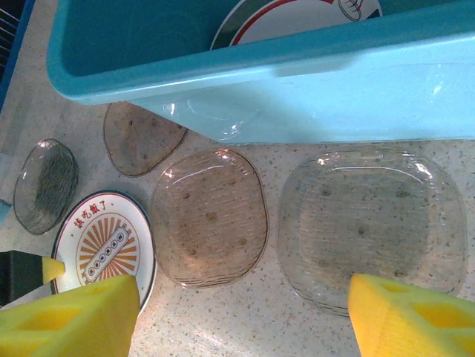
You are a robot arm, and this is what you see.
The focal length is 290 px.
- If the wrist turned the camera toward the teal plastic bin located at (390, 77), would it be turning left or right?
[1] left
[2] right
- [2] right
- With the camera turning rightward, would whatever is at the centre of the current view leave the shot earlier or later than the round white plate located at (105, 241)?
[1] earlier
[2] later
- [2] later
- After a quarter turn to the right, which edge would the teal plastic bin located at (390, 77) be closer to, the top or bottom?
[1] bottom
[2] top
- [1] bottom
